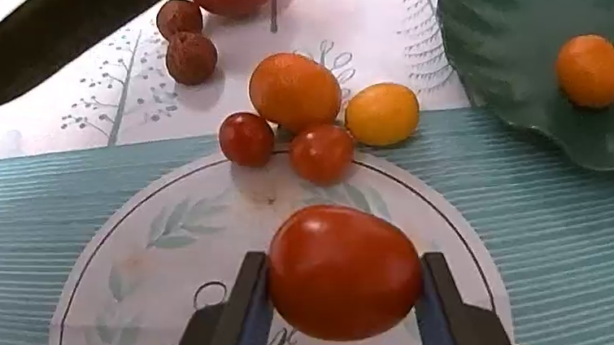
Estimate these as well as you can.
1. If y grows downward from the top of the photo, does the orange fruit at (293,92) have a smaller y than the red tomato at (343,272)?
Yes
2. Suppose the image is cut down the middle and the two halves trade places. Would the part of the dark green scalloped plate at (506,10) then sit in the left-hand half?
Yes
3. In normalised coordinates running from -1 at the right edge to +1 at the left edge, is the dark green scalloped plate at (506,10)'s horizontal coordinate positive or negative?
Negative
